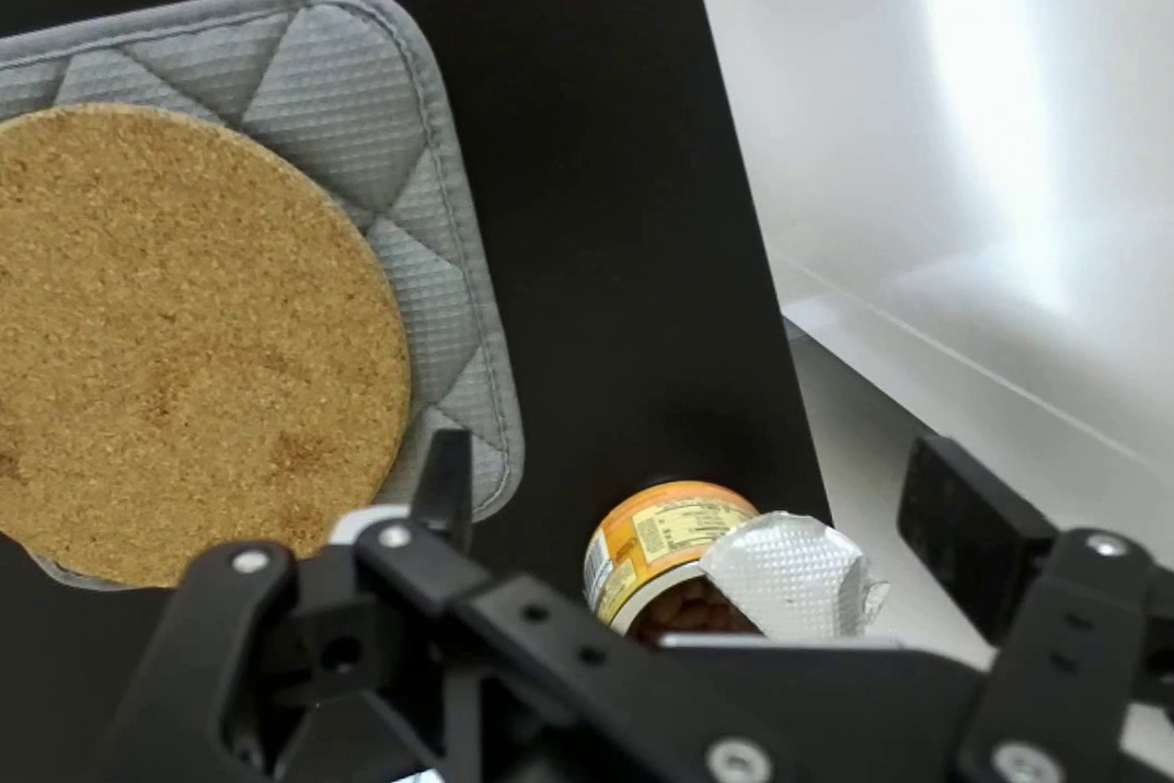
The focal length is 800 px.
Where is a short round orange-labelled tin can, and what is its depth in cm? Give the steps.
Position in the image: (667, 531)
Edges: (586, 594), (729, 490)
Apparent size = sqrt((729 - 586)^2 + (594 - 490)^2) = 177 px
Physical size: about 7.3 cm
Distance = focal length * physical size / apparent size = 800 * 7.3 / 177 = 33.0 cm
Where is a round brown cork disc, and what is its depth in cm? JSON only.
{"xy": [151, 346], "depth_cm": 28.2}
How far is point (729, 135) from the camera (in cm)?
28.9
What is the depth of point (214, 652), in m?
0.092
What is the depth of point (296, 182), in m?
0.266
